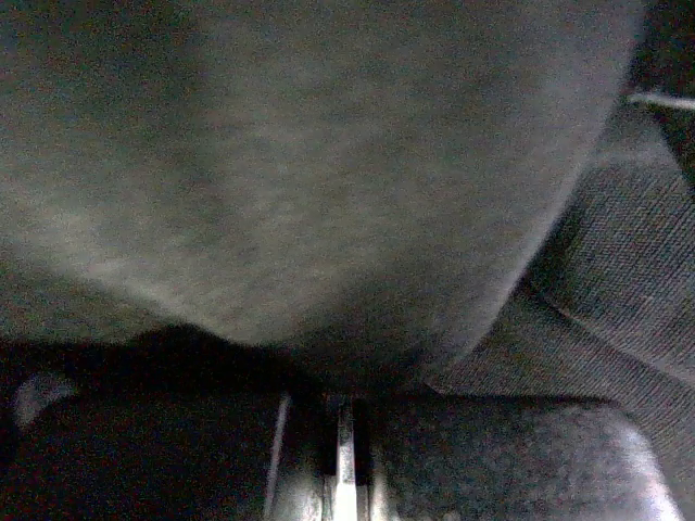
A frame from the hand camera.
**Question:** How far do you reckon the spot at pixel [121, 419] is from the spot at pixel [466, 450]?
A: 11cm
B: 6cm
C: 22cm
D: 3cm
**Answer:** D

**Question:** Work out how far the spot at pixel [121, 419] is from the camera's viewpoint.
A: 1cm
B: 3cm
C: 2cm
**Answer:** B

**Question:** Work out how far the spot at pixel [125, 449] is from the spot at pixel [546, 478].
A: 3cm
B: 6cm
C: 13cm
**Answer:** A

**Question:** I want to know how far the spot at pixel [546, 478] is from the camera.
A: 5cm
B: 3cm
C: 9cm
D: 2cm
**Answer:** B

